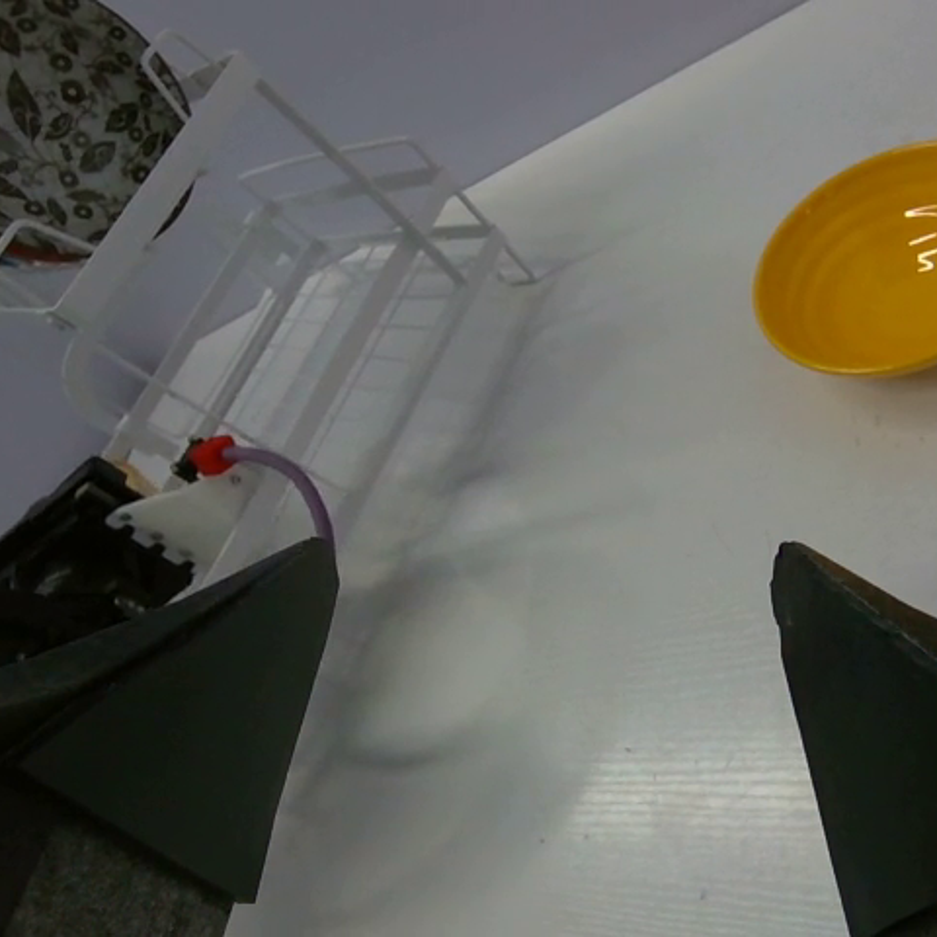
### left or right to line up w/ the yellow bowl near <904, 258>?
From what I can see, right.

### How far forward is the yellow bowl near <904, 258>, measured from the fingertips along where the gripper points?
The yellow bowl near <904, 258>: 0.235m.

